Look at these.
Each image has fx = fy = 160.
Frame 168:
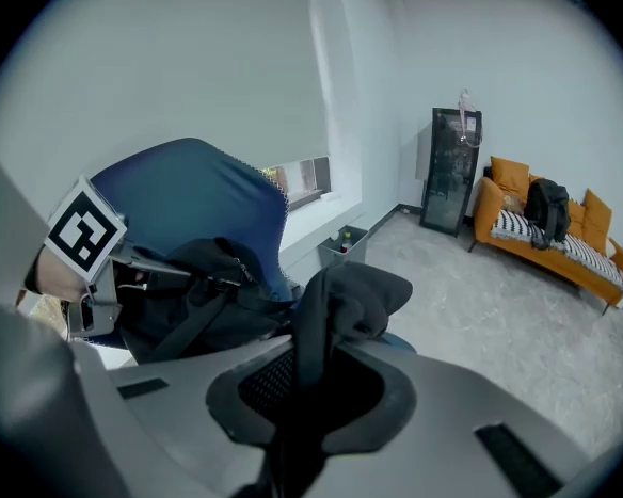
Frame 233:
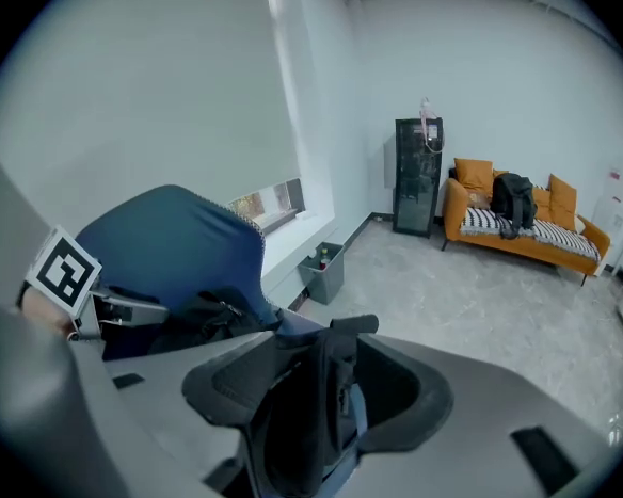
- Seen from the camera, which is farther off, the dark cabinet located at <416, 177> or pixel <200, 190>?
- The dark cabinet located at <416, 177>.
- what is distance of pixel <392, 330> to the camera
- 704mm.
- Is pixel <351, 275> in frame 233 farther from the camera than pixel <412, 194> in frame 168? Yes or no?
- No.
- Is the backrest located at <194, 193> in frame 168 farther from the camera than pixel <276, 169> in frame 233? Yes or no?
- No.
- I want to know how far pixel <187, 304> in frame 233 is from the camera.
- 251mm.
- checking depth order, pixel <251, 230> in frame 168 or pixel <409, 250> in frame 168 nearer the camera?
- Pixel <251, 230> in frame 168.
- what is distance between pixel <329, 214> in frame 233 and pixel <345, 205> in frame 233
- 196mm.
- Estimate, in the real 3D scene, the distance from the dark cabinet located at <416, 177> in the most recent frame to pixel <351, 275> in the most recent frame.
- 984mm.
